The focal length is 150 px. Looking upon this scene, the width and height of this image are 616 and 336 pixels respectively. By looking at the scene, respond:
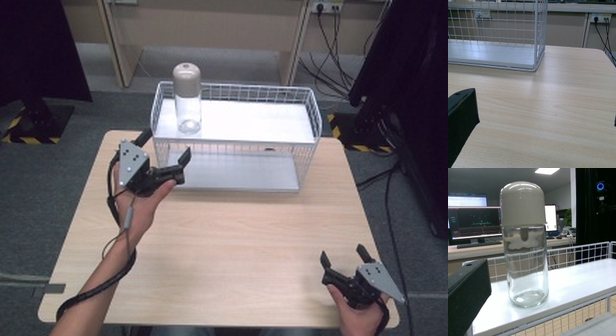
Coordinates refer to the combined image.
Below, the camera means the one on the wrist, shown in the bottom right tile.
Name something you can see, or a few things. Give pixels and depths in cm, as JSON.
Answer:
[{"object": "shelf", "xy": [588, 278], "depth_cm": 29.4}, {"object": "bottle", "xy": [525, 255], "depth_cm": 19.4}]

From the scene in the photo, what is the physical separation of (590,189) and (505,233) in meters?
1.345

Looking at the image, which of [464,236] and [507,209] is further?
[464,236]

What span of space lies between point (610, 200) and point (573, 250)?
2.397 feet

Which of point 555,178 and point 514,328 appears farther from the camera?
point 555,178

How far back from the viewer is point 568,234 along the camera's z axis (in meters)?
1.976

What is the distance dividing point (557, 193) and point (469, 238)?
482.0 centimetres

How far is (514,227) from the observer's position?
7.40 inches

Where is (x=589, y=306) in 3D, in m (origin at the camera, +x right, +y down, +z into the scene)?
(0.215, 0.205, 0.551)

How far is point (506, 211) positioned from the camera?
0.191 meters

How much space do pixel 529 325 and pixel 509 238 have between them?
113 millimetres

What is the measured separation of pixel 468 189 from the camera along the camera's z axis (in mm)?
4839

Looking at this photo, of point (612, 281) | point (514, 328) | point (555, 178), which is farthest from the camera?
point (555, 178)

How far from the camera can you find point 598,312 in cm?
50.8

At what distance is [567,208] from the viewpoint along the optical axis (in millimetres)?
5497

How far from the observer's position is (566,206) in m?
5.492

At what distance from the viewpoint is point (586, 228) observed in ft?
4.656

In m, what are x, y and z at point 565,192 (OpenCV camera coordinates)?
(1.236, -2.177, 5.406)
